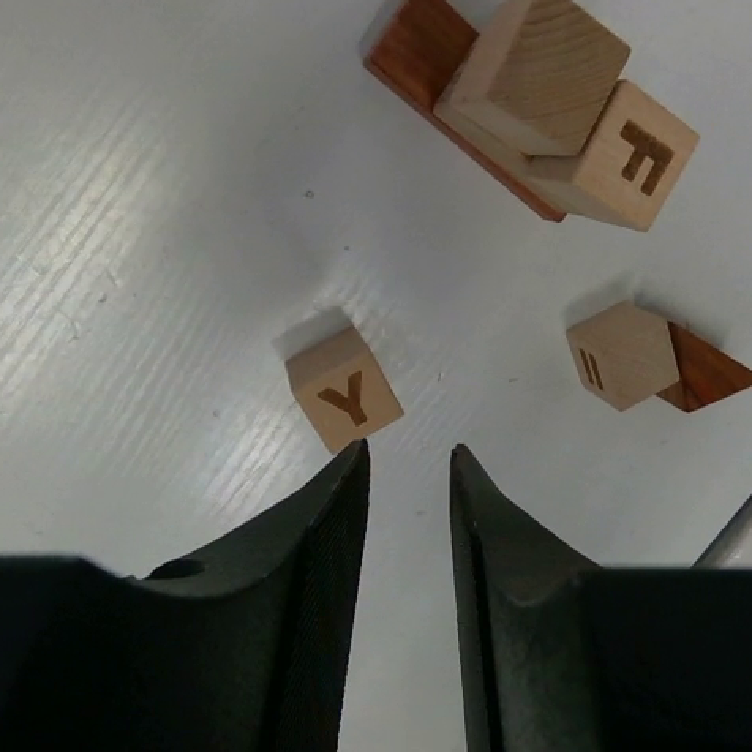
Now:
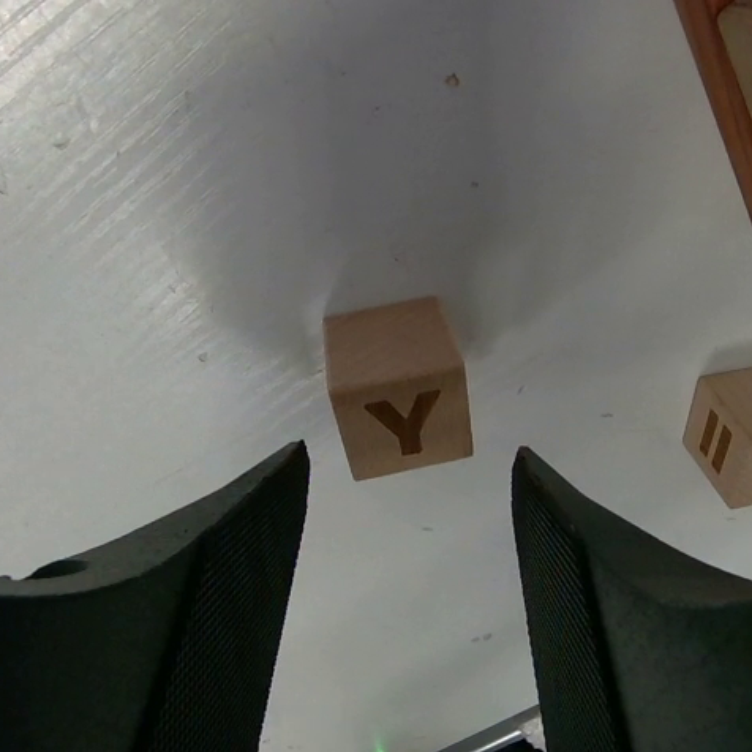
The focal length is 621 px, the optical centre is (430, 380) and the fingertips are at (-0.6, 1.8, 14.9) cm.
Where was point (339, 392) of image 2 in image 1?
[300, 395]
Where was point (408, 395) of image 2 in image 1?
[342, 380]
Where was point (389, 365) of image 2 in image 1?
[326, 367]
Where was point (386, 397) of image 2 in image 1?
[328, 385]
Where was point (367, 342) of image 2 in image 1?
[312, 362]
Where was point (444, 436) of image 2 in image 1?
[378, 403]
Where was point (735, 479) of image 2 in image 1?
[611, 387]
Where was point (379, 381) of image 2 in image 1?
[322, 377]
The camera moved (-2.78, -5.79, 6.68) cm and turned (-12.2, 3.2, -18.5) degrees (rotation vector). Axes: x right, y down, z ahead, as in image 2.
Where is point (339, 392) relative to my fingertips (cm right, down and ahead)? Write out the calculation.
Same point in image 1: (300, 395)
Lens distortion: small
Corrected for the turn = (300, 395) rotated by (12.2, -3.2, 18.5) degrees = (284, 213)
Parallax in y = 213 − 392 = -179 px
Pixels from centre = 213 − 380 = -167 px
Depth = (focal length × move down − pixels from centre × move ahead) ÷ parallax = (621 × (-5.79) − (-167) × 6.68) ÷ (-179) = (-3595.59 − (-1115.56)) ÷ (-179) = -2480.03 ÷ (-179) = 13.9 cm
Right of the camera = (x − centre x) × depth ÷ focal length = (339 − 430) × 13.9 ÷ 621 = -2.0 cm
Down from the camera = (y − centre y) × depth ÷ focal length = (392 − 380) × 13.9 ÷ 621 = 0.3 cm
Offset = (right, down, depth) − fingertips = (-2.0, 0.3, 13.9) − (-0.6, 1.8, 14.9) = (-1.4, -1.5, -1.0) cm
Would closing now pinch that exact spot? maybe
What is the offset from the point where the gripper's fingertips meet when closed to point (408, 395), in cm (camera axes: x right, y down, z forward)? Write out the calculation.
Same point in image 1: (342, 380)
Lens distortion: small
Corrected for the turn = (342, 380) rotated by (12.2, -3.2, 18.5) degrees = (330, 212)
Parallax in y = 212 − 395 = -183 px
Pixels from centre = 212 − 380 = -168 px
Depth = (focal length × move down − pixels from centre × move ahead) ÷ parallax = (621 × (-5.79) − (-168) × 6.68) ÷ (-183) = (-3595.59 − (-1122.24)) ÷ (-183) = -2473.35 ÷ (-183) = 13.5 cm
Right of the camera = (x − centre x) × depth ÷ focal length = (408 − 430) × 13.5 ÷ 621 = -0.5 cm
Down from the camera = (y − centre y) × depth ÷ focal length = (395 − 380) × 13.5 ÷ 621 = 0.3 cm
Offset = (right, down, depth) − fingertips = (-0.5, 0.3, 13.5) − (-0.6, 1.8, 14.9) = (0.1, -1.5, -1.4) cm
Would closing now pinch that exact spot? no
